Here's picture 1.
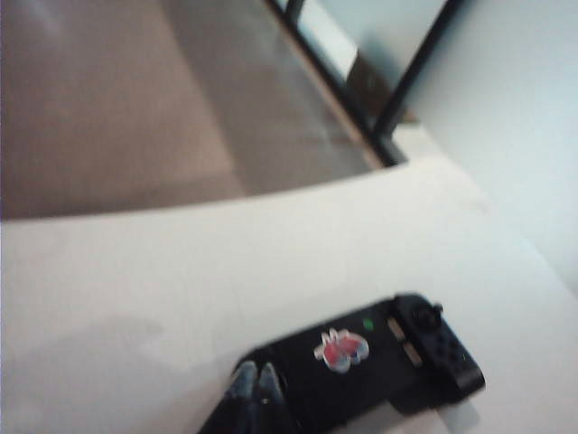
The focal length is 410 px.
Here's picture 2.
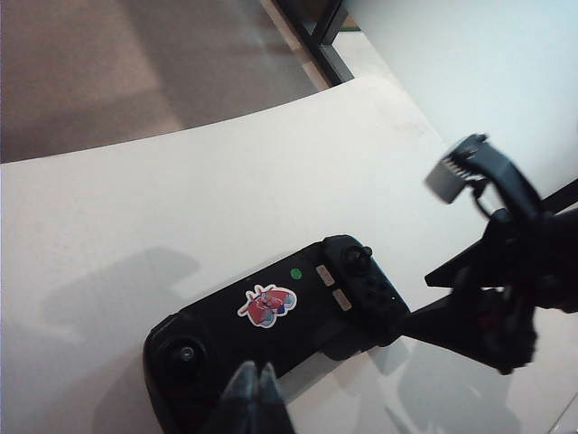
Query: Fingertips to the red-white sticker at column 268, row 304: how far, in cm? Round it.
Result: I'd put it at 24 centimetres.
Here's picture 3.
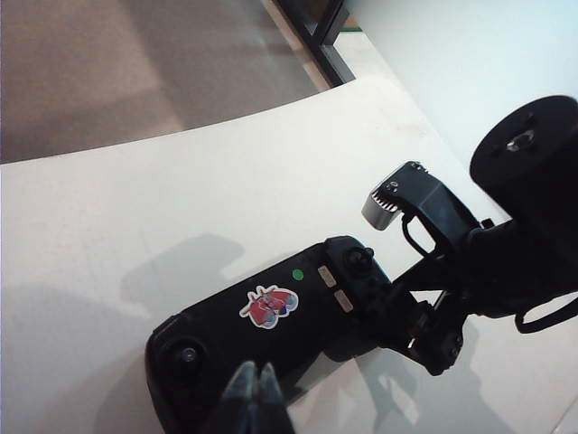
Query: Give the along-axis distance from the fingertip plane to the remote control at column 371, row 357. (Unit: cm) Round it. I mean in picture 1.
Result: It's 19 centimetres.
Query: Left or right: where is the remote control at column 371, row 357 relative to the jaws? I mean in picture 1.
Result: Right!
